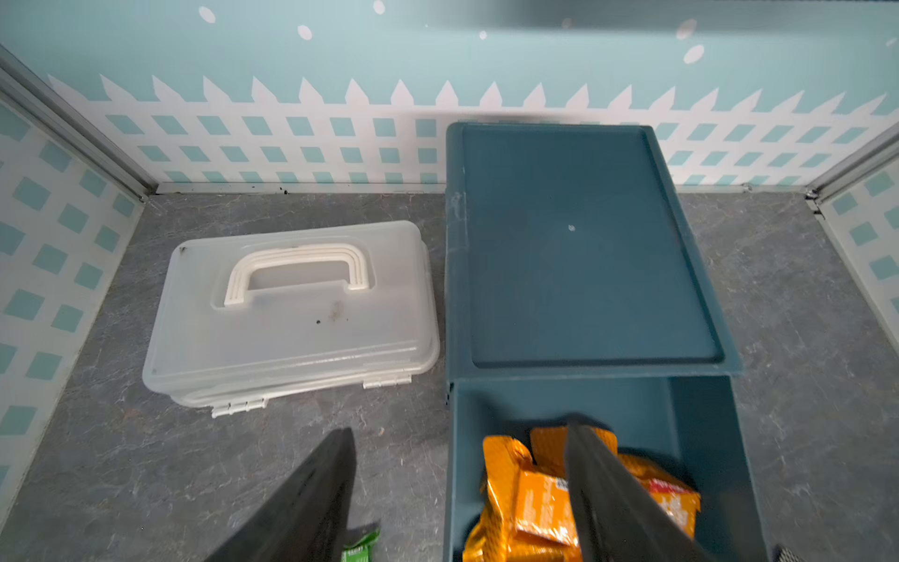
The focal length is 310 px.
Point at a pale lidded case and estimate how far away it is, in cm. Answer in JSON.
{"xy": [292, 311], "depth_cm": 29.6}
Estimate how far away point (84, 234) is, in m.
0.450
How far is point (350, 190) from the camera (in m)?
0.532
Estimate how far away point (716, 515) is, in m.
0.215
